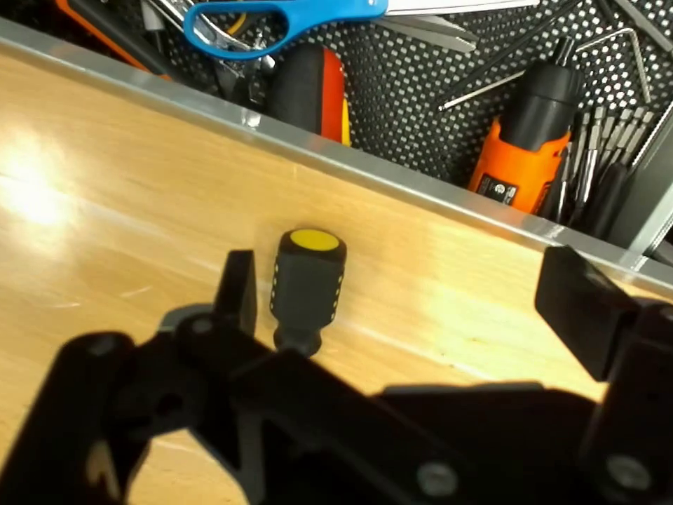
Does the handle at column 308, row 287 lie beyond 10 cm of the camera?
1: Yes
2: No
1

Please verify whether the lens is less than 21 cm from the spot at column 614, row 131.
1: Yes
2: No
2

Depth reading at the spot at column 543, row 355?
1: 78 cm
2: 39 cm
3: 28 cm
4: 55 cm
3

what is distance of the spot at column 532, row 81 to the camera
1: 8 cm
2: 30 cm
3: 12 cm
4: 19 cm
2

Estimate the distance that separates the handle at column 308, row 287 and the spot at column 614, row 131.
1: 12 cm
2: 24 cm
2

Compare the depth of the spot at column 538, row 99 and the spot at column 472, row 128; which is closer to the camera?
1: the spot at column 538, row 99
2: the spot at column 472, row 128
1

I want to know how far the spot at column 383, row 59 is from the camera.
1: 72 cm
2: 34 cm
2

